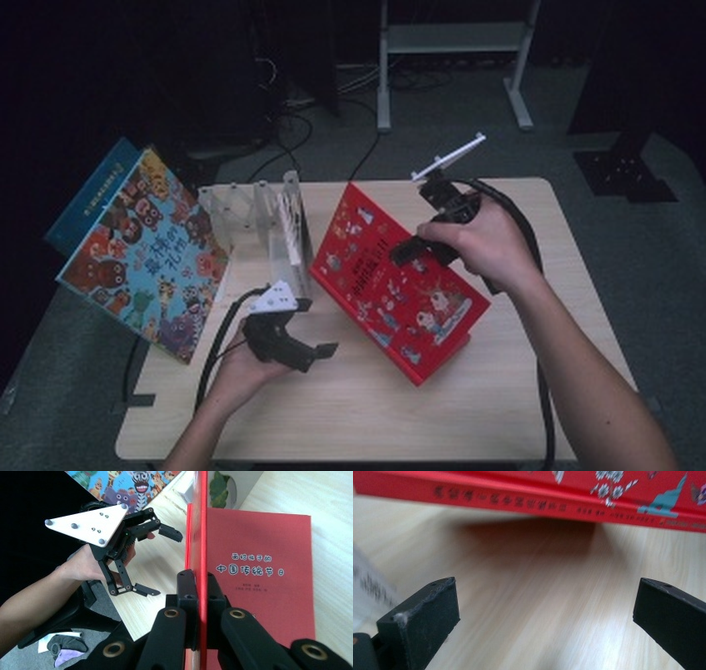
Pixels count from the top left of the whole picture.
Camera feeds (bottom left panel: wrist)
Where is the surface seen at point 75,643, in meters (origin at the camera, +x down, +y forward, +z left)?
(0.525, 1.277, 0.717)

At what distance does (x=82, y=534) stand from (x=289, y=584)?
269mm

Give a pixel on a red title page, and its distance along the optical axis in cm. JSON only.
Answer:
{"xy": [257, 595], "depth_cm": 23.3}

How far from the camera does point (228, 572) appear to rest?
0.782 feet

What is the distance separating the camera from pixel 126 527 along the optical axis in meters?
0.290

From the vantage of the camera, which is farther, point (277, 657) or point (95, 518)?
point (95, 518)

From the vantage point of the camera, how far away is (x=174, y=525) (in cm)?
39.9

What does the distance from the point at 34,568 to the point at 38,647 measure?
31.10 inches

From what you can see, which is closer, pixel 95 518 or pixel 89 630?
pixel 95 518

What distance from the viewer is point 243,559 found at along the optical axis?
0.241 m

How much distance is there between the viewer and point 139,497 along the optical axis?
0.436 m

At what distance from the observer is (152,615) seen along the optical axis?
0.365 metres

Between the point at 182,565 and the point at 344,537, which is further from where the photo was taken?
the point at 182,565

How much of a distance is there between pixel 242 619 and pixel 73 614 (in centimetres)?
47.2

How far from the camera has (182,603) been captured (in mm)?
79

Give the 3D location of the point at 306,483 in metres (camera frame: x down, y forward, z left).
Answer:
(-0.147, 0.303, -0.219)

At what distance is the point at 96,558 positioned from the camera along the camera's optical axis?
255 mm

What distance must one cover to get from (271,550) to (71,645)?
1.468 meters
